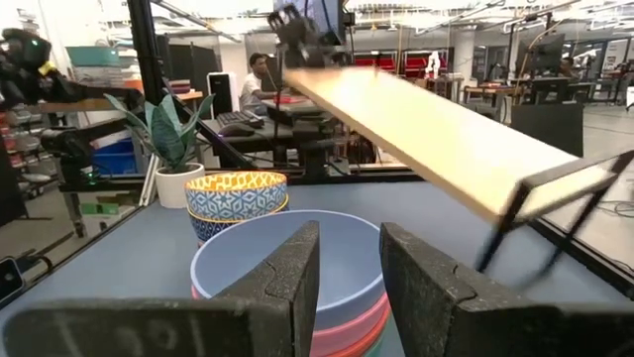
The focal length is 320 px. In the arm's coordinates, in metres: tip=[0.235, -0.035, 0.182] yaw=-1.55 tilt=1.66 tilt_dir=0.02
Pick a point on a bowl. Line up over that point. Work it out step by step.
Bowl: at (239, 196)
Spot straight below the gripper: below the picture
Gap right in the picture ≈ -0.097 m
Gap up in the picture ≈ 0.221 m
Picture right, in the arm's axes = (cos(yaw), sin(yaw)) = (cos(-1.55), sin(-1.55)) = (0.021, -1.000)
Picture up, in the arm's axes = (-sin(yaw), cos(yaw)) = (1.000, 0.021)
Move = gap right · picture right + gap up · picture up = -0.097 · (0.021, -1.000) + 0.221 · (1.000, 0.021) = (0.219, 0.102) m
New position = tip + move = (0.235, -0.035) + (0.219, 0.102) = (0.454, 0.067) m
Length of the move = √(0.219² + 0.102²) = 0.242 m
Lined up to begin with (within 0.02 m)? 0.242 ≥ 0.02, so no
